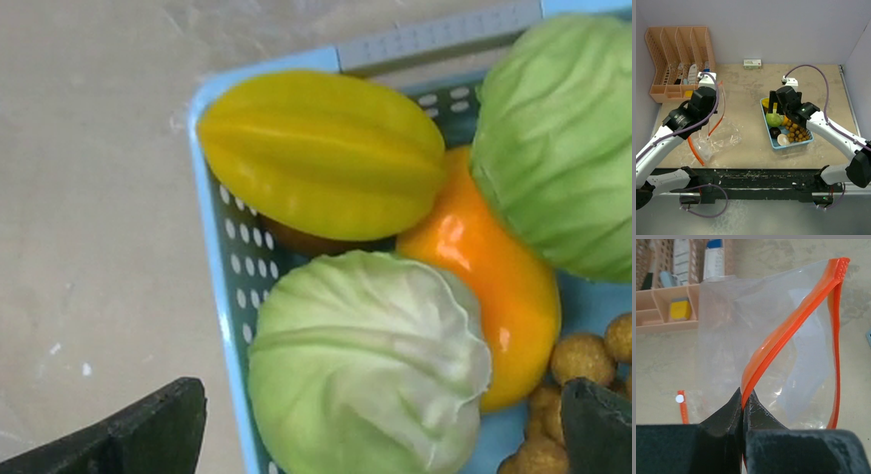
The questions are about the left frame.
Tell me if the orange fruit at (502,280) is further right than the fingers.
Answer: Yes.
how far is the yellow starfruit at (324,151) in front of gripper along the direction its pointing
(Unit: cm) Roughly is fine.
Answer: Approximately 11 cm.
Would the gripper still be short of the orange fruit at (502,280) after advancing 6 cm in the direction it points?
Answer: Yes.
